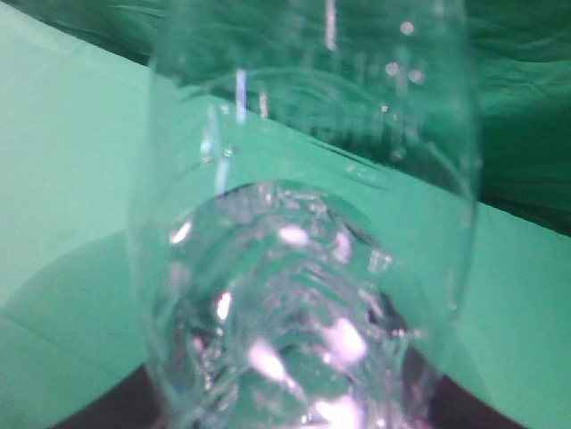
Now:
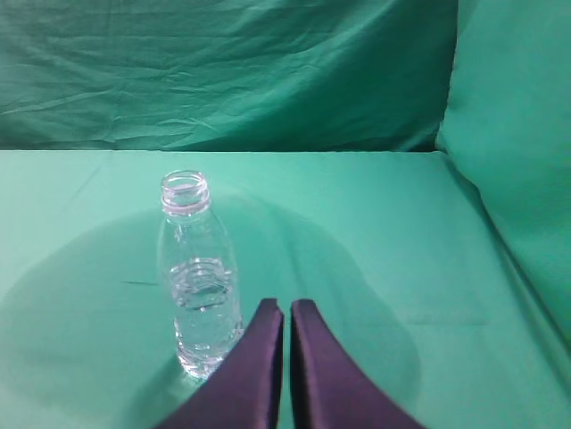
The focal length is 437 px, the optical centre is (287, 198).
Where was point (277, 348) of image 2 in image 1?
on the gripper
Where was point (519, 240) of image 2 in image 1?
out of view
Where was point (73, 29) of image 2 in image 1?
out of view
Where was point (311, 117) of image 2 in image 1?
[495, 153]
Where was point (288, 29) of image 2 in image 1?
[528, 24]
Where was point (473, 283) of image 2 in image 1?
out of view
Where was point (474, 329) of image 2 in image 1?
out of view
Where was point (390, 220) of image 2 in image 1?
out of view
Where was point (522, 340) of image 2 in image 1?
out of view
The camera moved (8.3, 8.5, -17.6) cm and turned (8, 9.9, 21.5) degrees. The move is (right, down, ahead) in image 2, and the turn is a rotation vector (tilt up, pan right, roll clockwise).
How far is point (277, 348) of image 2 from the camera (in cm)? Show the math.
Same point in image 1: it moves with the camera, so can't triangulate
Estimated depth: about 9.1 cm
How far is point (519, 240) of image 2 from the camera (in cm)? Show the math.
Same point in image 1: out of view, so can't triangulate
Estimated depth: about 44.1 cm
